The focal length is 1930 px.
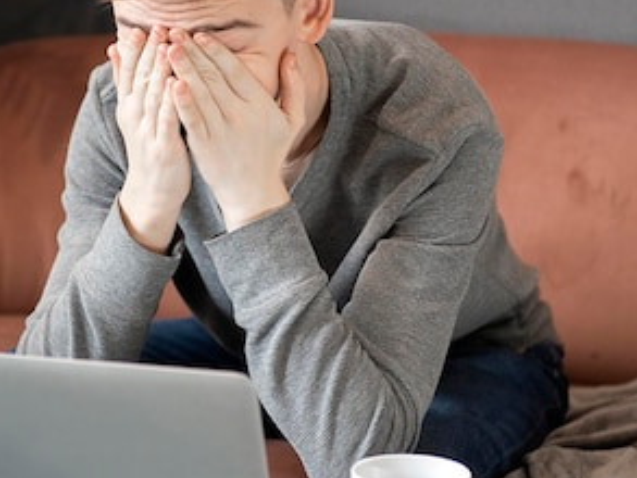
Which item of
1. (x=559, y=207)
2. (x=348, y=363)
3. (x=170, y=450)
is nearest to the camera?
(x=170, y=450)

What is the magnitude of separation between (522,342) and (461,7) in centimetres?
85

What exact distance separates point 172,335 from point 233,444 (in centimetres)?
83

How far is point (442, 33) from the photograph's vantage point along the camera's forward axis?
106 inches

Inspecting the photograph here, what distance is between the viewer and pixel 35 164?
8.75 feet

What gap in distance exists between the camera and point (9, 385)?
1271 millimetres

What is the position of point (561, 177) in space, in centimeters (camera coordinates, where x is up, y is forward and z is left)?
(8, 244, -31)

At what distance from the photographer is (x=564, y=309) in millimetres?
2416

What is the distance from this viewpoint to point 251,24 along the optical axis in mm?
1628

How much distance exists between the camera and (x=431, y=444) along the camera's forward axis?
5.86 feet

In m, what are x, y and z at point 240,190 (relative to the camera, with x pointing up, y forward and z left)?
(0.04, 1.62, 0.07)

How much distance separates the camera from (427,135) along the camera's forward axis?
5.76 feet

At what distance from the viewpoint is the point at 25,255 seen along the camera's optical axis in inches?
104

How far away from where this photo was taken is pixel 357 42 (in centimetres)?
186

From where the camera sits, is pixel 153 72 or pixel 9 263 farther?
pixel 9 263

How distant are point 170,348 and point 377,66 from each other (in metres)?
0.42

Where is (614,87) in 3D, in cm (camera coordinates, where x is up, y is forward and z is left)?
(19, 248, -38)

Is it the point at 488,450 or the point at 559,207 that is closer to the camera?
the point at 488,450

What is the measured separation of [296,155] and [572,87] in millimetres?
754

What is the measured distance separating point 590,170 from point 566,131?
6 centimetres

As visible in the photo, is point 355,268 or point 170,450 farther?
point 355,268

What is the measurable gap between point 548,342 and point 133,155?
62cm

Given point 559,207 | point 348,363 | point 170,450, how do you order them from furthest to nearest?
point 559,207 → point 348,363 → point 170,450
